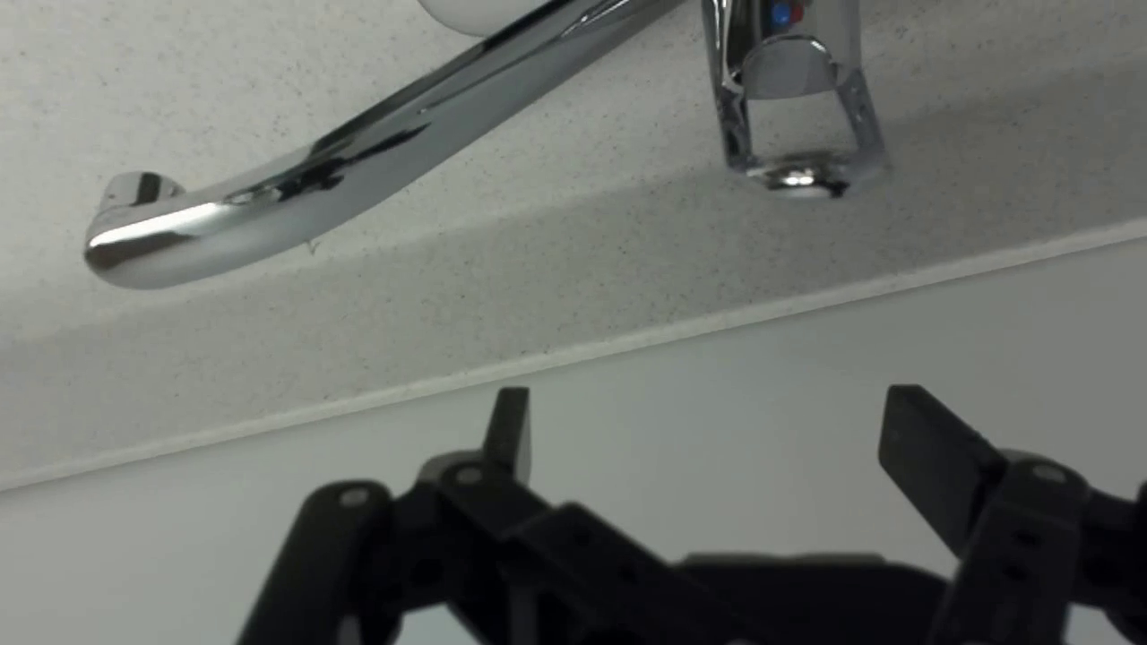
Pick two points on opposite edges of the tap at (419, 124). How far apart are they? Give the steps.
Actual size ≈ 16.7 cm
Edge pixels: (85, 260), (616, 45)
Size in pixels = √((616 − 85)² + (260 − 45)²) = 573 px
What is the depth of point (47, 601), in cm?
31.6
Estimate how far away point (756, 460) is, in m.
0.272
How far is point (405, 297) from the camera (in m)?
0.364
